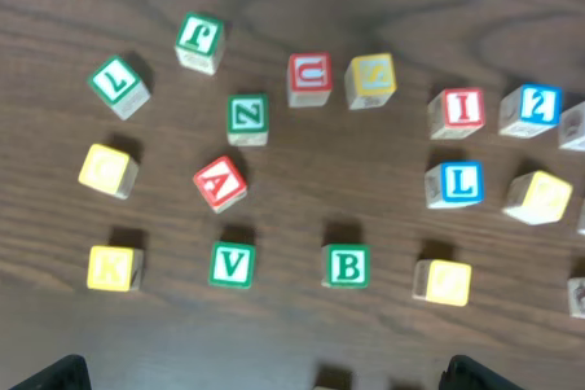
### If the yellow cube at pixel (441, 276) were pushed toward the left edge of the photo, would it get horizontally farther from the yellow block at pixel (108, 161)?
no

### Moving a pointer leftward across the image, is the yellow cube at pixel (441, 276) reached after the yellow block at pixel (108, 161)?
no

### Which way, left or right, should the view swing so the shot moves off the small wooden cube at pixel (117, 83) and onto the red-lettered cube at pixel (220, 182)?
right

